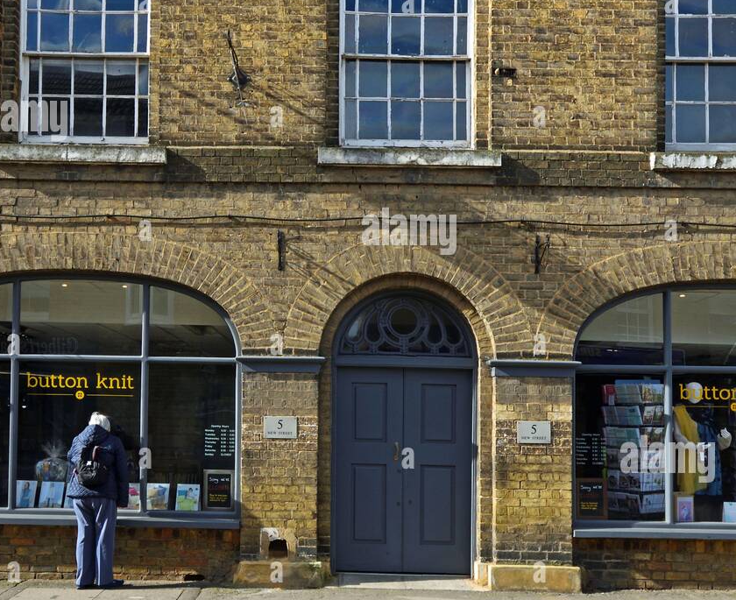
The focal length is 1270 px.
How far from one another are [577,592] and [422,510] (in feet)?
5.80

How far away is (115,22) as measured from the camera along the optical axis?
1338cm

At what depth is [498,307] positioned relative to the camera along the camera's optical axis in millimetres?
12843

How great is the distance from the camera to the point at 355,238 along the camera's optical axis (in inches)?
509

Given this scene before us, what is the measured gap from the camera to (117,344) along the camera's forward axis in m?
13.2

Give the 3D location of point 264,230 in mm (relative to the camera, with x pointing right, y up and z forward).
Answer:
(-1057, 706, 12990)

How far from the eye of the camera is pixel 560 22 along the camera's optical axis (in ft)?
42.7

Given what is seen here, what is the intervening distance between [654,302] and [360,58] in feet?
13.1

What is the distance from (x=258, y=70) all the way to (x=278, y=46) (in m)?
0.31

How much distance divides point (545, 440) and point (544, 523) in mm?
828

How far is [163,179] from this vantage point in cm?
1302

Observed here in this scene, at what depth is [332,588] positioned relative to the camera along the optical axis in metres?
12.7

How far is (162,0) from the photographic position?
43.1ft

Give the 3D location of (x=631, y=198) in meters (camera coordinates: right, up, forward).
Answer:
(2.70, 1.04, 12.93)

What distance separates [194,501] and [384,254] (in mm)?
3184

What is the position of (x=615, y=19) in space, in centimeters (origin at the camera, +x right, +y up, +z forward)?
(256, 289, 1300)

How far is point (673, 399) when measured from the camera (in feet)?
42.9

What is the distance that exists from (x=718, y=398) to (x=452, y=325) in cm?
286
